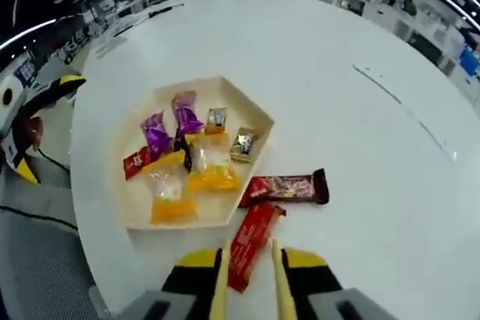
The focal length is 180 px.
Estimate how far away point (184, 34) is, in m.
0.399
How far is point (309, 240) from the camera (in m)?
0.166
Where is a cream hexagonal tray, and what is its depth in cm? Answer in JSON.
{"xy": [216, 92], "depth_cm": 24.2}
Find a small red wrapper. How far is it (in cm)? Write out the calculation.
Location: (253, 234)
Edges: (235, 236), (260, 250)
Apparent span = √((260 - 235)² + (250 - 236)²) = 29 px
Actual span ≈ 2.5 cm
Depth = focal length × actual span / apparent span = 180 × 2.5 / 29 = 15.5 cm
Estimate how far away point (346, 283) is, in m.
0.142
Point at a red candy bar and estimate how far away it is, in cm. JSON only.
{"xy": [138, 160], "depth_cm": 19.4}
